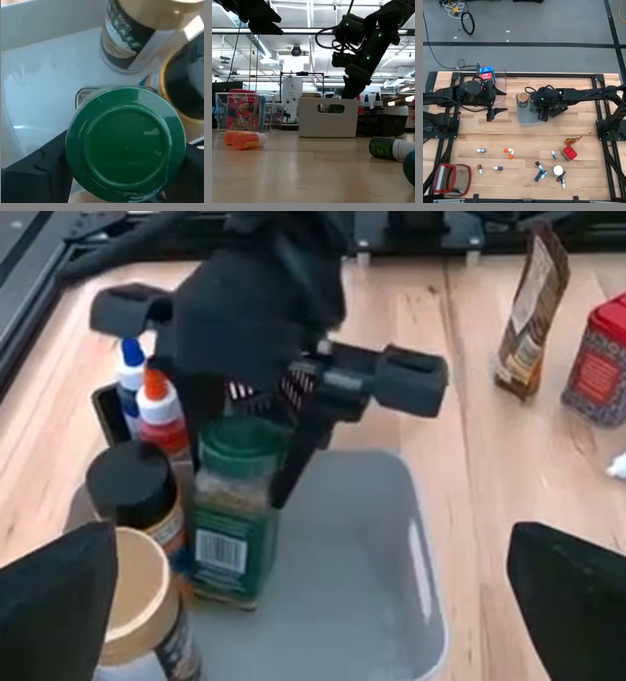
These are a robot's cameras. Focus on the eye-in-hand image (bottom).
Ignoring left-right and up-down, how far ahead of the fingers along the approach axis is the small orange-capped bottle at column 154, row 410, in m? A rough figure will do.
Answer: 0.27
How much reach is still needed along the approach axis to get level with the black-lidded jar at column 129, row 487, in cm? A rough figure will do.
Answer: 20
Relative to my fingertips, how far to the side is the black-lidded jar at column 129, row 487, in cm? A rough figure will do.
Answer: left by 8
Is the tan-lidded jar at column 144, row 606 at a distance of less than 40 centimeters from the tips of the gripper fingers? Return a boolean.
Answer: true
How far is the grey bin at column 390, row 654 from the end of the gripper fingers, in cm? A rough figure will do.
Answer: 28
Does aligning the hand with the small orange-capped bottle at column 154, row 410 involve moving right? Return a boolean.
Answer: false
